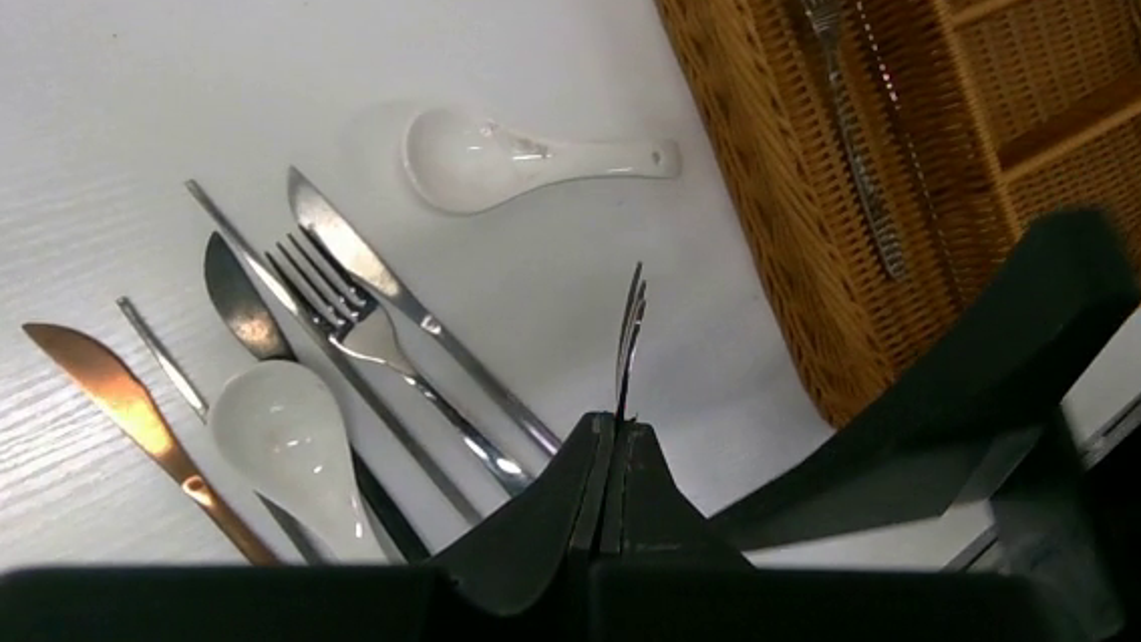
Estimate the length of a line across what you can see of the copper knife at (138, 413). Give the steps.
True size ≈ 10.8 cm
Endpoints: (52, 324), (275, 553)
Apparent size = sqrt((275 - 52)^2 + (553 - 324)^2) = 320 px
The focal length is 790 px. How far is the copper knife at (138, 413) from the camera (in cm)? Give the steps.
Distance = focal length * true size / apparent size = 790 * 10.8 / 320 = 26.7 cm
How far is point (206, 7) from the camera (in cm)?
28.5
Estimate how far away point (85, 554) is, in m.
0.263
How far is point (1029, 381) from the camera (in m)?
0.137
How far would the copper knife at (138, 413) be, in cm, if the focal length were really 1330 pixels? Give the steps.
Distance = focal length * true size / apparent size = 1330 * 10.8 / 320 = 44.9 cm
